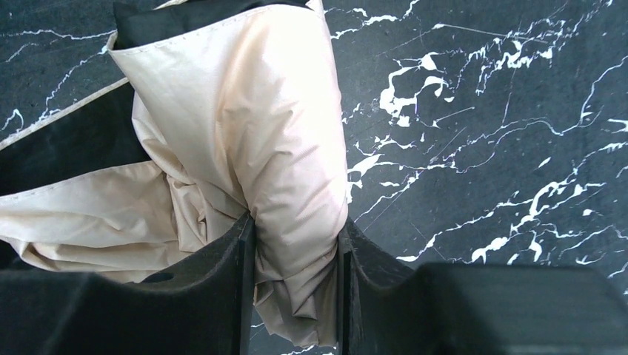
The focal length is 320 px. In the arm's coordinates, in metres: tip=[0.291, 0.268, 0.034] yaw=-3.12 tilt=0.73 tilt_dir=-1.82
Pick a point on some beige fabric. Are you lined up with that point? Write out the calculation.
Beige fabric: at (238, 126)
Where the gripper would land if it went straight down: (297, 218)
Offset right in the image ≈ -0.025 m
Offset up in the image ≈ 0.043 m
Image right, in the arm's axes = (cos(yaw), sin(yaw)) = (cos(-3.12), sin(-3.12)) = (-1.000, -0.022)
Image up, in the arm's axes = (-sin(yaw), cos(yaw)) = (0.022, -1.000)
Move = offset right × image right + offset up × image up = -0.025 × (-1.000, -0.022) + 0.043 × (0.022, -1.000) = (0.026, -0.042) m
Target = tip + move = (0.291, 0.268) + (0.026, -0.042) = (0.317, 0.226) m
Distance to move = √(0.026² + (-0.042)²) = 0.049 m
Lined up (within 0.02 m)? 0.049 ≥ 0.02, so no
